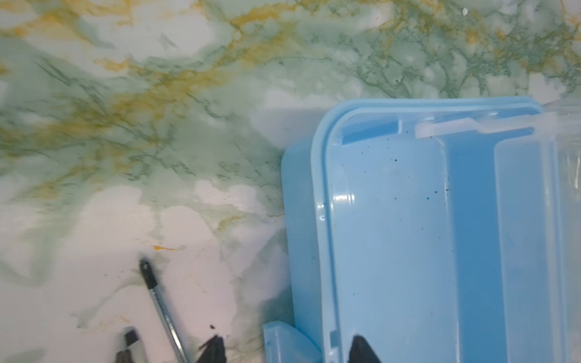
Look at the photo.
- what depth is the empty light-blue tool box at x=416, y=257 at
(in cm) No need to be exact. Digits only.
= 23
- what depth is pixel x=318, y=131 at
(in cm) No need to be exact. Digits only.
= 12
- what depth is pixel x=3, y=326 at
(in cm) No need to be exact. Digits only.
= 14
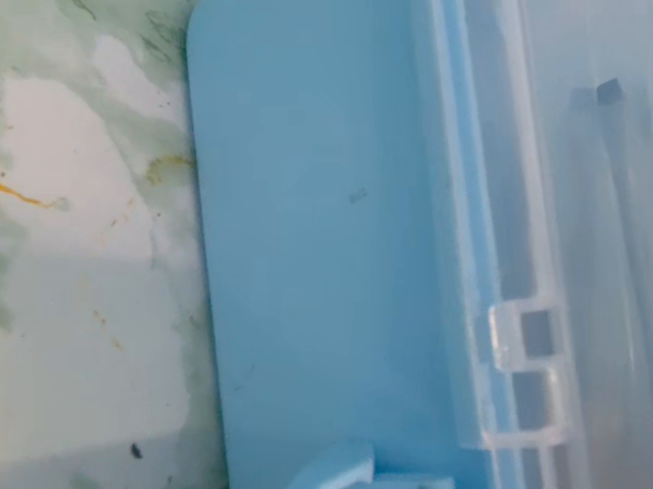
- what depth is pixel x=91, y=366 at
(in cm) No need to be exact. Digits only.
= 12
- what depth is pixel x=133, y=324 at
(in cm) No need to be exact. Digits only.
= 13
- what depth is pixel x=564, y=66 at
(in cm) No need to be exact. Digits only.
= 11
